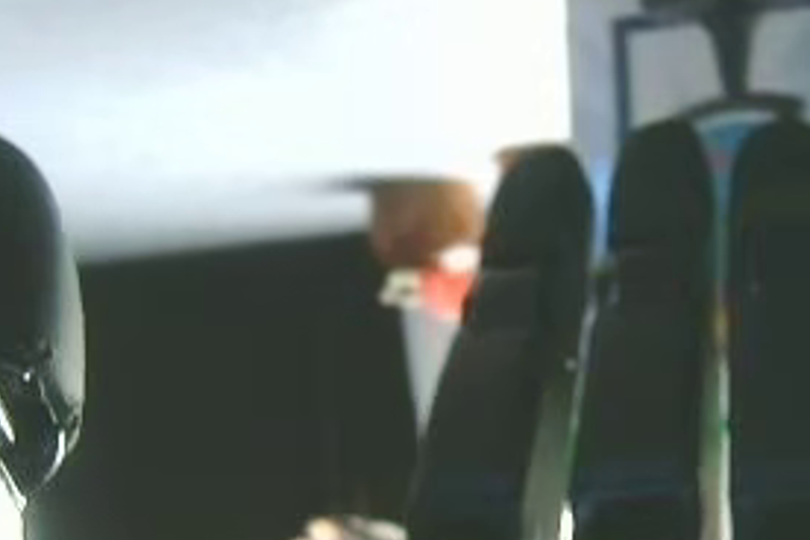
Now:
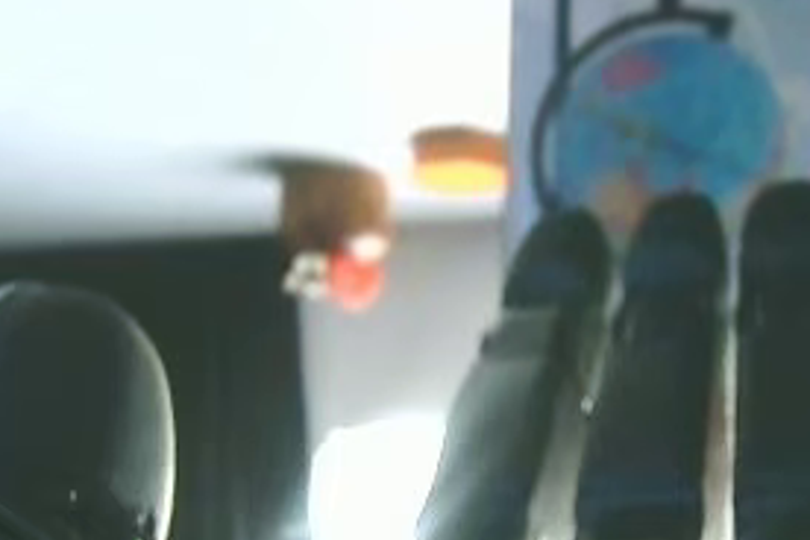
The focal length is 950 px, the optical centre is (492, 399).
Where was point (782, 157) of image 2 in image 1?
out of view
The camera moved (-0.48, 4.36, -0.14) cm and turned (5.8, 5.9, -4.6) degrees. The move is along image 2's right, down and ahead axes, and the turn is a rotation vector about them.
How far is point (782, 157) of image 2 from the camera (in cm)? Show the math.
Match in image 1: out of view, so can't triangulate
Estimated depth ≈ 18.6 cm
